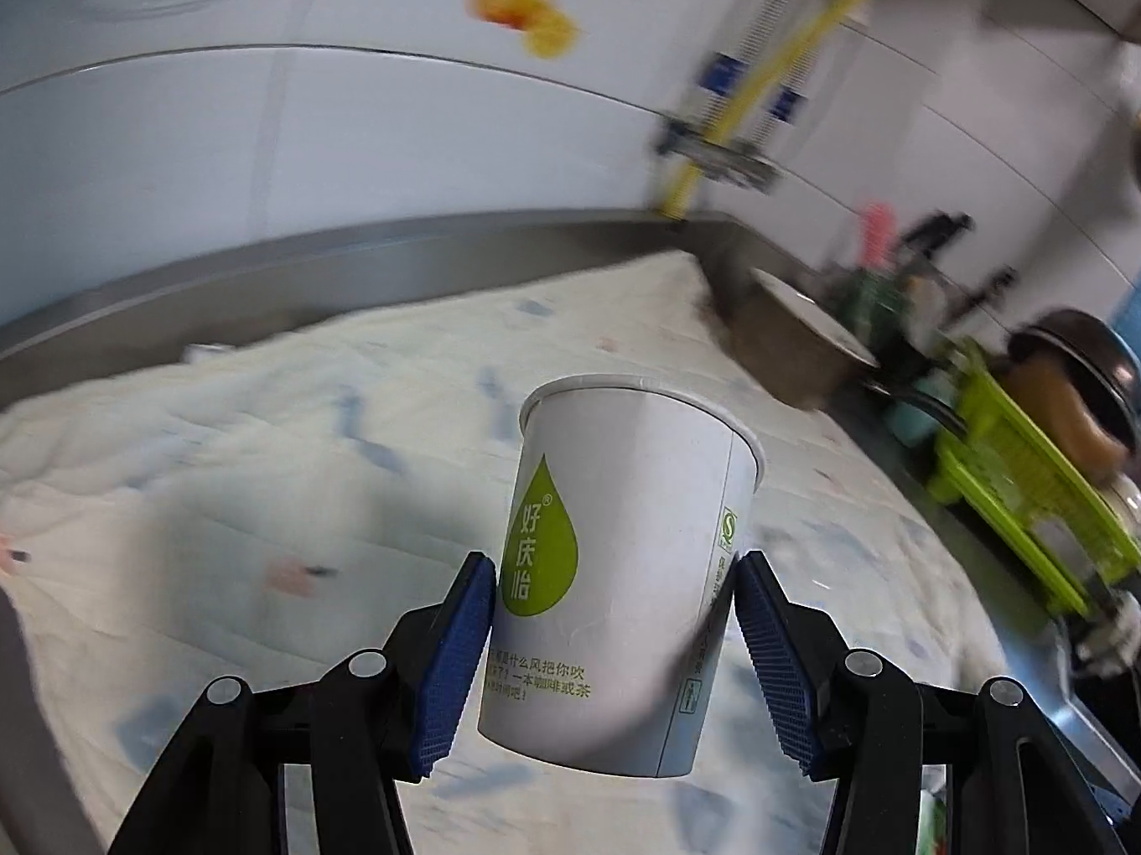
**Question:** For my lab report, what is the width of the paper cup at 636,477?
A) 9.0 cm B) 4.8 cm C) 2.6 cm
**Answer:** B

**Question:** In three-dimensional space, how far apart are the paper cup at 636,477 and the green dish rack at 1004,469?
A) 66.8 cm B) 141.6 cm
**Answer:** A

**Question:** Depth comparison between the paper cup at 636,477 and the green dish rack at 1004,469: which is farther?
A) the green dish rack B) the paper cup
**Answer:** A

